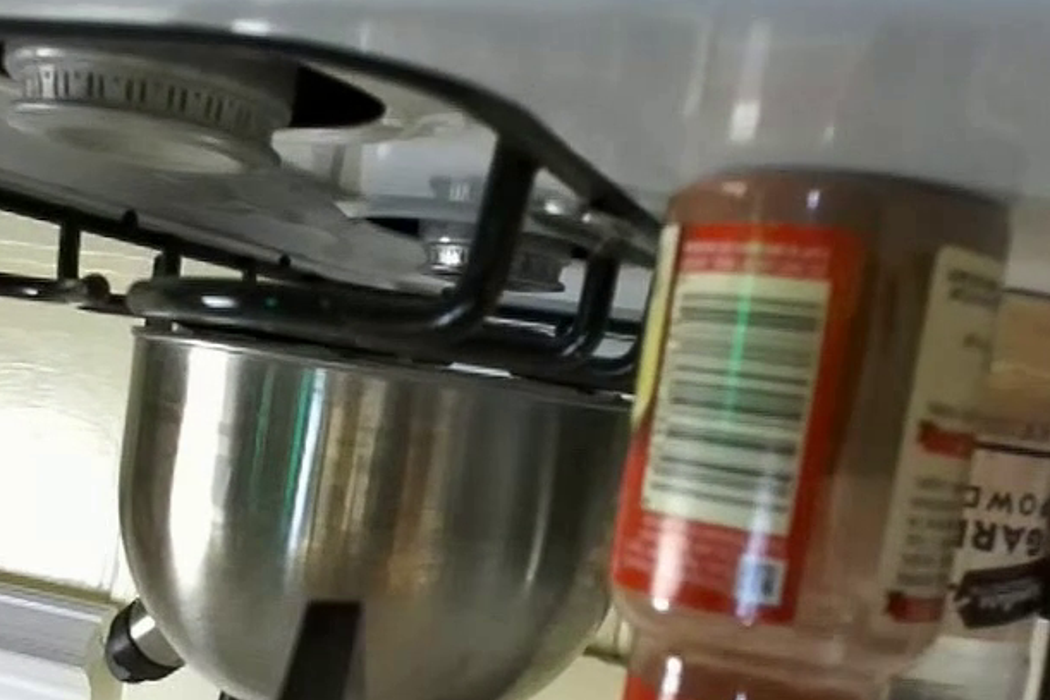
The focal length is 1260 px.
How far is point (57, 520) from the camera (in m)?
1.031
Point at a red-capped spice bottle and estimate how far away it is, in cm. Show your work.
Position in the image: (827, 269)
Edge pixels: (618, 536), (946, 588)
Size in pixels = sqrt((946 - 618)**2 + (588 - 536)**2) = 332 px
Actual size ~ 4.2 cm
Distance from the camera = focal length * actual size / size in pixels = 1260 * 4.2 / 332 = 15.9 cm
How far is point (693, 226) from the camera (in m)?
0.164
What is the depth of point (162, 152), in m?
0.277
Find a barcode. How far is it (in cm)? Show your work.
Position in the image: (743, 355)
Edge pixels: (713, 524), (754, 276)
Size in pixels = sqrt((754 - 713)**2 + (524 - 276)**2) = 251 px
Actual size ~ 3.1 cm
Distance from the camera = focal length * actual size / size in pixels = 1260 * 3.1 / 251 = 15.6 cm
